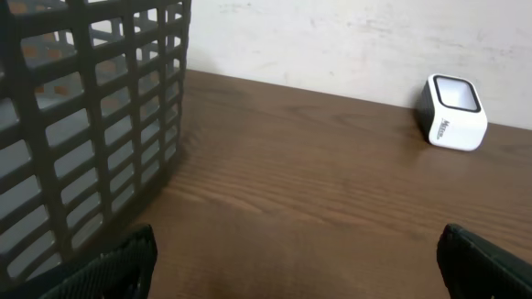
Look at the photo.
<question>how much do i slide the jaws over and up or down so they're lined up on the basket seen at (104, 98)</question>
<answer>Left by 12.0 cm, then up by 1.0 cm.</answer>
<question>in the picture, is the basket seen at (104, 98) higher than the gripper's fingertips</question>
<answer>Yes.</answer>
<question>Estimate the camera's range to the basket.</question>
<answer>18.7 cm.</answer>
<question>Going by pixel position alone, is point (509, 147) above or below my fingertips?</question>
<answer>Above.</answer>
